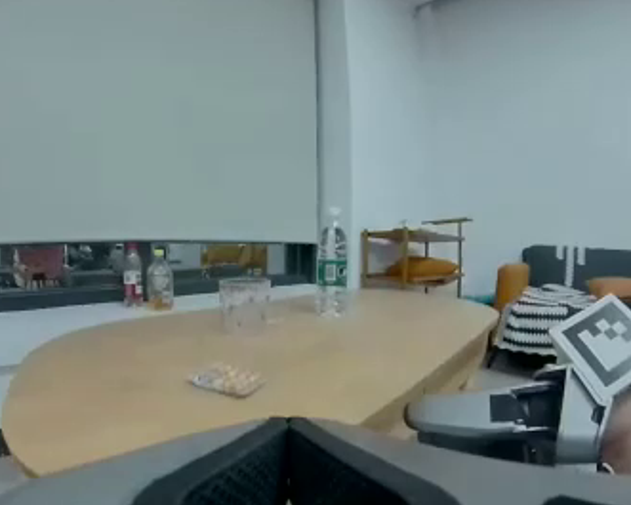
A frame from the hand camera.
viewer distance to the point at (x=519, y=145): 183.7 cm
the point at (x=56, y=218) distance from viewpoint: 74.4 cm
depth of the point at (x=534, y=328): 117.2 cm
the point at (x=84, y=435) depth from viewpoint: 16.2 cm
the point at (x=538, y=414) distance from lens: 14.9 cm
larger camera distance the point at (x=462, y=170) or the point at (x=302, y=338): the point at (x=462, y=170)
true distance the point at (x=302, y=338) to the point at (x=534, y=328): 129.4 cm
